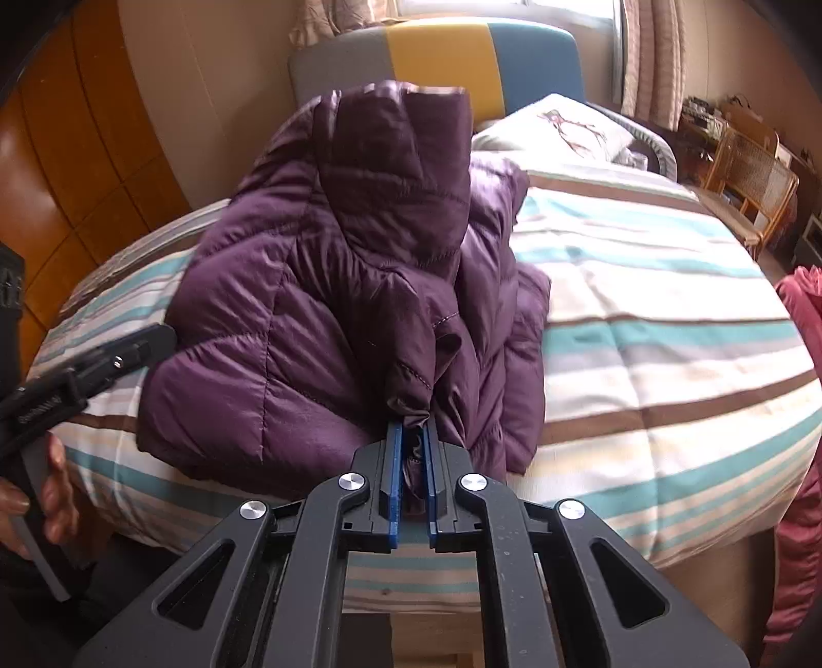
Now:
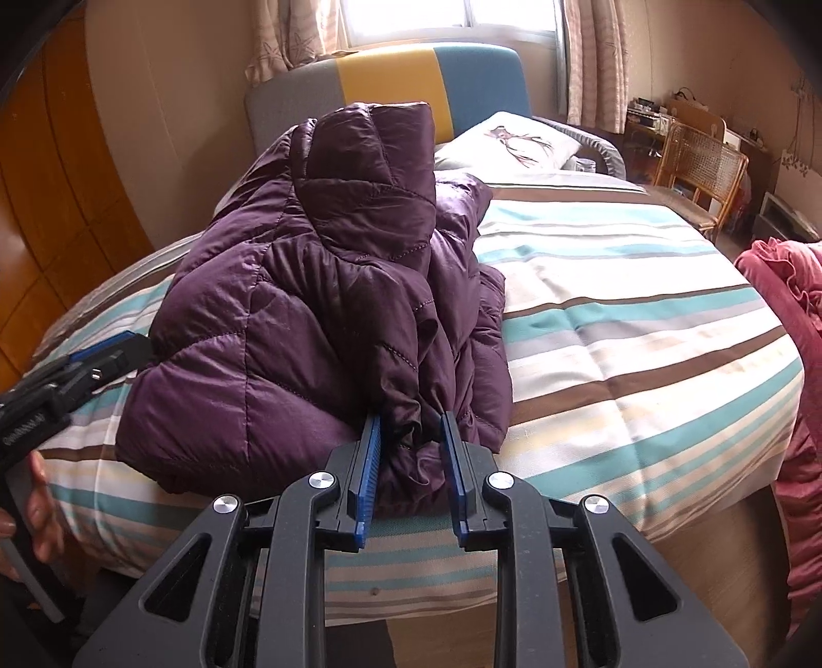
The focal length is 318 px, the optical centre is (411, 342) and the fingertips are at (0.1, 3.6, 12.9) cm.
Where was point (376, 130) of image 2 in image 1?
[408, 118]
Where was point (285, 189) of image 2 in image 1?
[309, 176]
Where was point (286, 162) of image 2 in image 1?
[309, 143]
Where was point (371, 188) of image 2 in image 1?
[400, 185]
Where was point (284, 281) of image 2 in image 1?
[308, 282]
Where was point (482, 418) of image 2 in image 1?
[512, 436]
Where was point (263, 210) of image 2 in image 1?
[287, 198]
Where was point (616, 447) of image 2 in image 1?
[640, 481]
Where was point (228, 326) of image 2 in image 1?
[249, 326]
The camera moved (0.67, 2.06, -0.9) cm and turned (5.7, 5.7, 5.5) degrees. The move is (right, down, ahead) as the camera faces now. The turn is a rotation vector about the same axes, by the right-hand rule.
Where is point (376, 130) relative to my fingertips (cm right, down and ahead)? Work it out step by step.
Same point in image 1: (408, 118)
Lens distortion: noticeable, but triangulation still works here
With the camera's turn undone = (408, 118) rotated by (-5.7, -5.7, -5.5) degrees = (358, 163)
Disparity in y = 163 - 130 = 33 px
Pixels from centre = 163 - 342 = -179 px
Depth = (focal length * move down - pixels from centre * move ahead) / disparity = (318 * 2.06 - (-179) * (-0.9)) / 33 = (655.08 - 161.1) / 33 = 493.98 / 33 = 15.0 cm
Right of the camera ~ -2.0 cm
Down from the camera ~ -12.0 cm
From the fingertips = (right, down, depth) - fingertips = (-2.0, -12.0, 15.0) - (0.1, 3.6, 12.9) = (-2.1, -15.6, 2.1) cm
Is that point where the fingertips would close? no
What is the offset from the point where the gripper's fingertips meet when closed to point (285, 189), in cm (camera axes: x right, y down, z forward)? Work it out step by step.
Same point in image 1: (309, 176)
Lens distortion: too large to triangulate
Depth by eye ~ 16.7 cm
Right of the camera ~ -7.7 cm
Down from the camera ~ -9.3 cm
From the fingertips = (right, down, depth) - fingertips = (-7.7, -9.3, 16.7) - (0.1, 3.6, 12.9) = (-7.8, -12.9, 3.8) cm
Is that point where the fingertips would close? no
